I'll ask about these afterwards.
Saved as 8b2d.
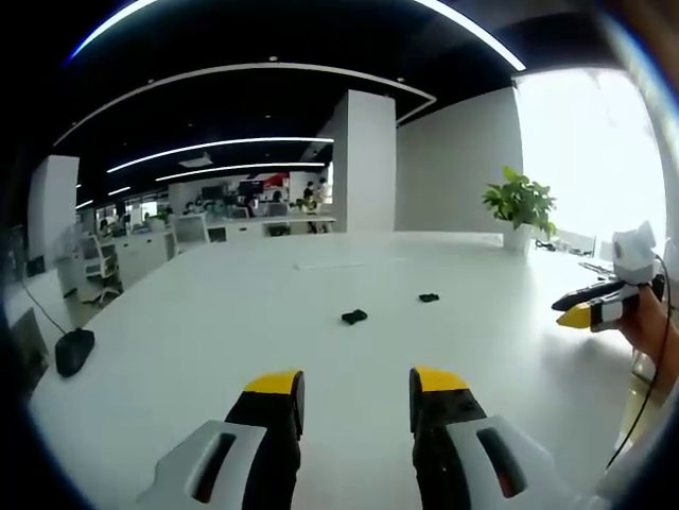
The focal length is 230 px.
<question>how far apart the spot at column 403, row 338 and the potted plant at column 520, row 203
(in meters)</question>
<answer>Estimated: 0.811 m.</answer>
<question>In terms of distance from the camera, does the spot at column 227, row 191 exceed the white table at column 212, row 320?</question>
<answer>Yes</answer>
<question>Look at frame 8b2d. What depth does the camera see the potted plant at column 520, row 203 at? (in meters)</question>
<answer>Maybe 0.661 m.</answer>
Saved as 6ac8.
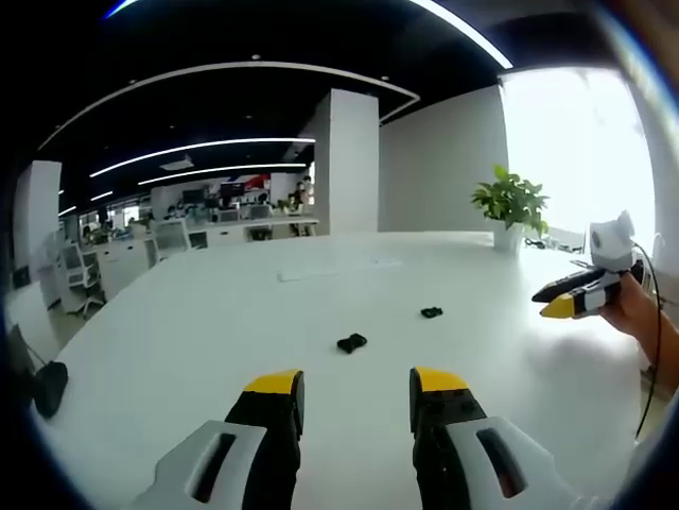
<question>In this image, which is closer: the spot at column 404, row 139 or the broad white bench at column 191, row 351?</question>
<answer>That would be the broad white bench at column 191, row 351.</answer>
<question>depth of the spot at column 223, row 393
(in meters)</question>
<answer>0.152 m, roughly.</answer>
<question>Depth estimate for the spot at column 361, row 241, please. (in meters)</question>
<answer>0.870 m.</answer>
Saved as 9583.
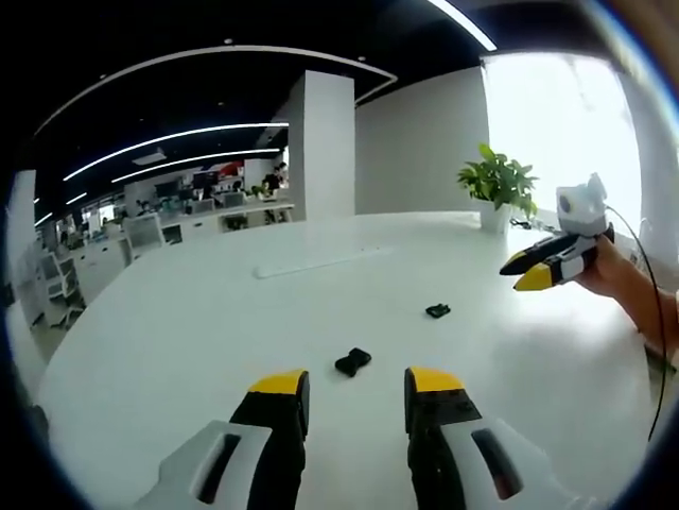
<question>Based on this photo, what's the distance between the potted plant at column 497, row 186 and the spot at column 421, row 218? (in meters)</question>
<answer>Around 0.404 m, point to point.</answer>
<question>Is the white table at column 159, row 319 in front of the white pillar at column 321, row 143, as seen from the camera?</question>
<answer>Yes</answer>
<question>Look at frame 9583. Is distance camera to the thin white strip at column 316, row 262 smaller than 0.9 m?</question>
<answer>Yes</answer>
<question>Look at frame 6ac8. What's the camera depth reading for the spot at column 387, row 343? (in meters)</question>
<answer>0.239 m, roughly.</answer>
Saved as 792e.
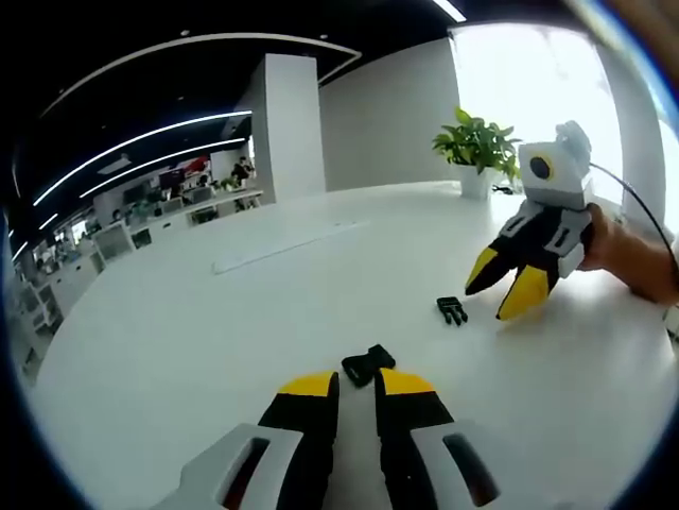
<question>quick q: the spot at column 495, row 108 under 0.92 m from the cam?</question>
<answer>No</answer>
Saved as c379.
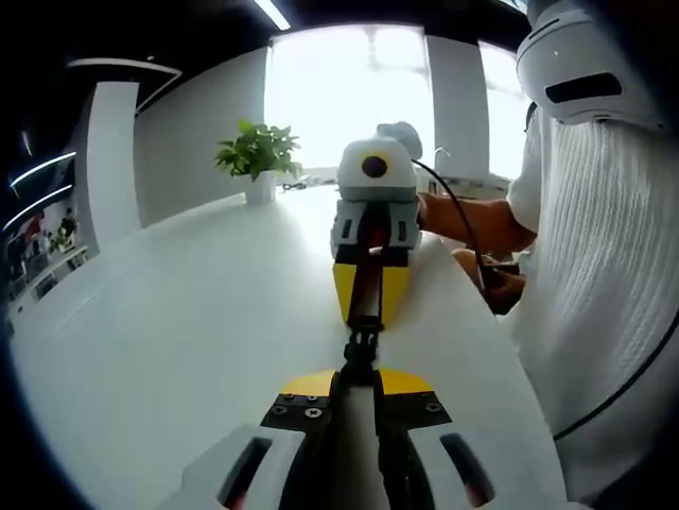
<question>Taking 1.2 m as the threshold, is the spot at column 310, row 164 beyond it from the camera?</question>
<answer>Yes</answer>
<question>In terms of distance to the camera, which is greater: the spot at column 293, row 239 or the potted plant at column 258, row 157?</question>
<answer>the potted plant at column 258, row 157</answer>
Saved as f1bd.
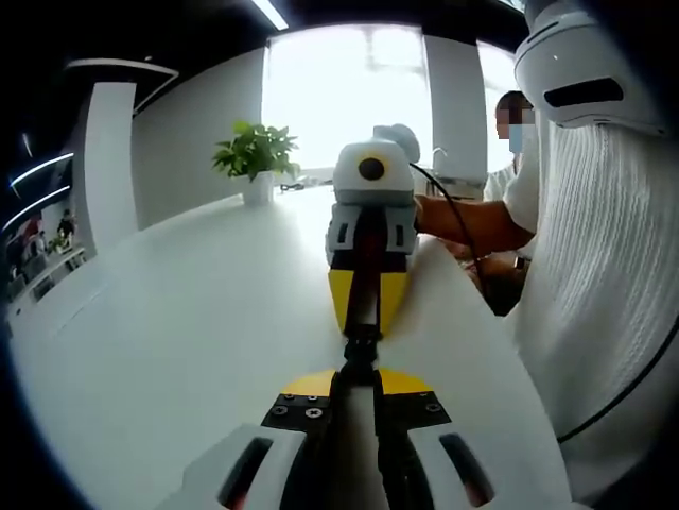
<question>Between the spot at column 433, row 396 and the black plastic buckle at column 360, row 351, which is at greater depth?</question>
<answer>The black plastic buckle at column 360, row 351 is the farther one.</answer>
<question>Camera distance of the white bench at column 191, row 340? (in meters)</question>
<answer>Close to 0.152 m.</answer>
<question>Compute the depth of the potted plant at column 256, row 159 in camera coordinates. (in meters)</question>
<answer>Somewhere near 0.698 m.</answer>
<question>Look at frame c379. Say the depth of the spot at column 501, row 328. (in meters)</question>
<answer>That's 0.152 m.</answer>
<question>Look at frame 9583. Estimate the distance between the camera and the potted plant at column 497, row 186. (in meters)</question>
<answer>I'd estimate 0.656 m.</answer>
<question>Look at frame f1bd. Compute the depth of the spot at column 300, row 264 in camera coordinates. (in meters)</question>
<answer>Roughly 0.288 m.</answer>
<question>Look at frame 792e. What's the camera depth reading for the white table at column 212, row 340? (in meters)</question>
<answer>Around 0.160 m.</answer>
